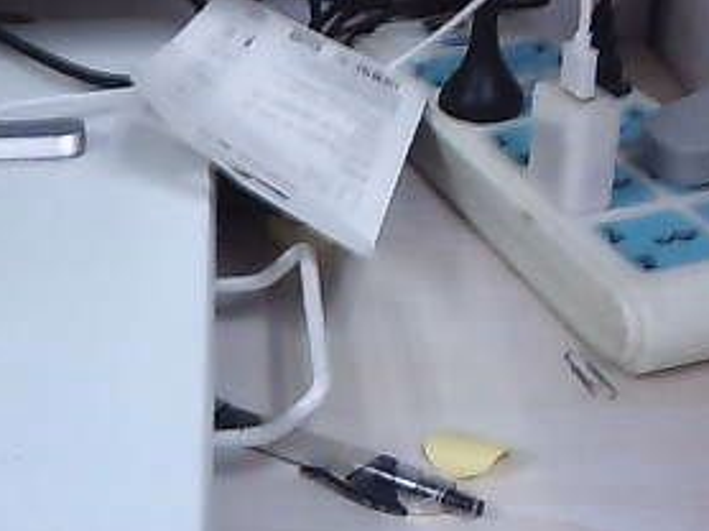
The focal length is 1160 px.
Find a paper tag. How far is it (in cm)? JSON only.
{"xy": [302, 118], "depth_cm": 44.3}
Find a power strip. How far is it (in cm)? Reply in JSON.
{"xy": [677, 274], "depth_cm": 38.4}
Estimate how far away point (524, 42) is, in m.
0.54
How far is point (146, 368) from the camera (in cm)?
30.9
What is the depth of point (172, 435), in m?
0.29
